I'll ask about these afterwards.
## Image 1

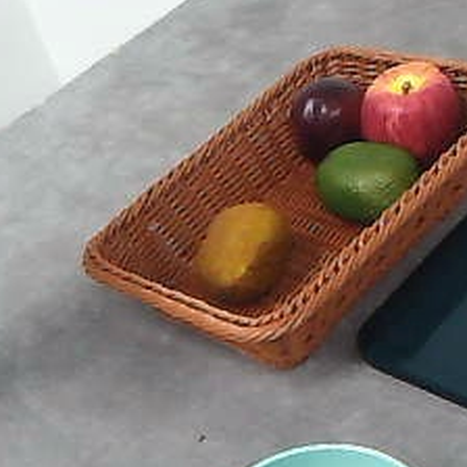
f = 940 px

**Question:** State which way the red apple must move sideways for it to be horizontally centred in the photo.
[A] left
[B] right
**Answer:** [A]

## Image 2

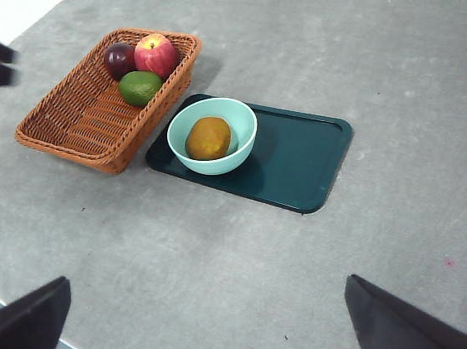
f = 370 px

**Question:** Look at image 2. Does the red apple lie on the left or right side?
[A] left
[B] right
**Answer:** [A]

